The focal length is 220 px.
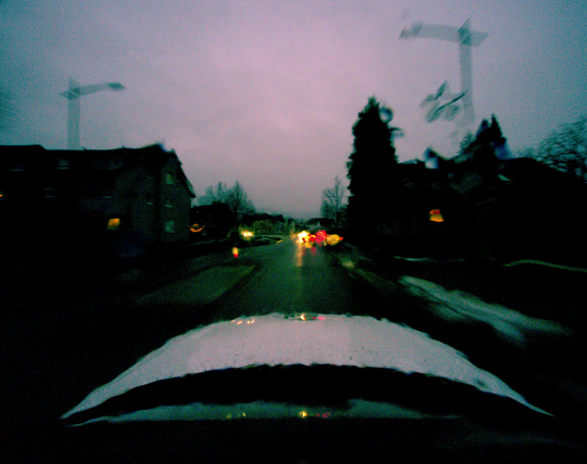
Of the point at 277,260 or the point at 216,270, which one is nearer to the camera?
the point at 216,270

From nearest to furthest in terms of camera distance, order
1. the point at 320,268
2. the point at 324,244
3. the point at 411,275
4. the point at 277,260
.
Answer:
the point at 411,275, the point at 320,268, the point at 277,260, the point at 324,244

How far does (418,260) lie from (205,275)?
9411mm

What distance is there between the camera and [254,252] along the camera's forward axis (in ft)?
33.8

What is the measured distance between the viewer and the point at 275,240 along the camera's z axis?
35.5 meters

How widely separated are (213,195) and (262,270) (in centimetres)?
1925

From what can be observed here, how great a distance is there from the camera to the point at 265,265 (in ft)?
32.8

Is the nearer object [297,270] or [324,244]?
[297,270]

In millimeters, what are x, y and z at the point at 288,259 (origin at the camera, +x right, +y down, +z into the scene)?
(-464, 1520, 11549)

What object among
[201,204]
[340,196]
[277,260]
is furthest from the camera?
[201,204]

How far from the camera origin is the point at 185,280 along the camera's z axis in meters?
6.89

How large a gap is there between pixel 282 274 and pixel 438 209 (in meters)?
17.6

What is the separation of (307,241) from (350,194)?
34.3 feet

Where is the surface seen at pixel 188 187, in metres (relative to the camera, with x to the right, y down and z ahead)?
(-15.19, -5.99, 30.59)

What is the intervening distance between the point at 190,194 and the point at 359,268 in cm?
2981

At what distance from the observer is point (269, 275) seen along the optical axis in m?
7.75

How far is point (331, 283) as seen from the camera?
655 centimetres

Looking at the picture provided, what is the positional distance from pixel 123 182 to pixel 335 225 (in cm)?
1918

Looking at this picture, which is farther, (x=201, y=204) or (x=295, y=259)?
(x=201, y=204)

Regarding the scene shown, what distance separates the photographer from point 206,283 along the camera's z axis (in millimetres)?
6487

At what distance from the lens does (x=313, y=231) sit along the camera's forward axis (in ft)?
87.9

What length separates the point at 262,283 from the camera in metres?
6.74

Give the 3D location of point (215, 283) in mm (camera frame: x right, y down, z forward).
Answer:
(-2451, 1540, 6552)
